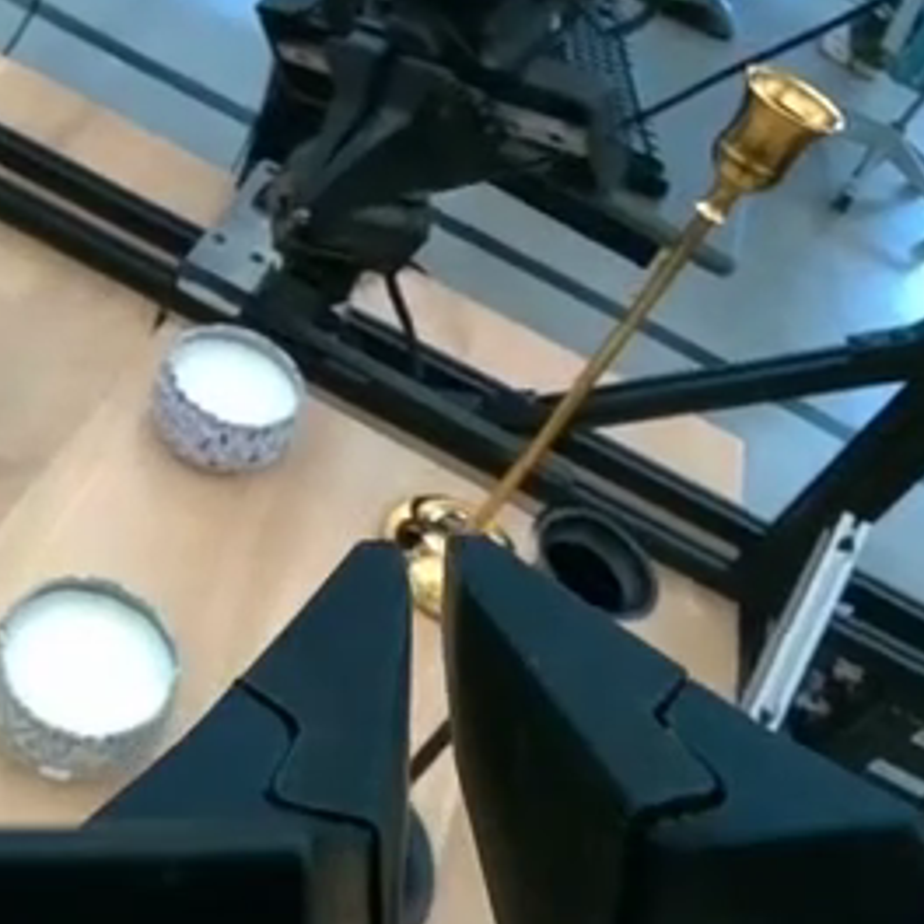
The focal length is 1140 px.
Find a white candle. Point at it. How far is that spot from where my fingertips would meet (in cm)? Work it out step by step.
Where the fingertips would meet: at (414, 577), depth ≈ 11.0 cm
White candle: at (85, 649), depth ≈ 36.4 cm
Ahead = object depth − fingertip depth = 36.4 − 11.0 = 25.4 cm
Right of the fingertips ≈ -8.2 cm
Down from the fingertips ≈ 6.8 cm
Distance = √(ahead² + right² + down²) = √(25.4² + (-8.2)² + 6.8²) = 27.5 cm
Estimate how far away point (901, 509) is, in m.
2.422
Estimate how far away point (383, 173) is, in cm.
46.9
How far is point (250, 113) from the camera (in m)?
2.681
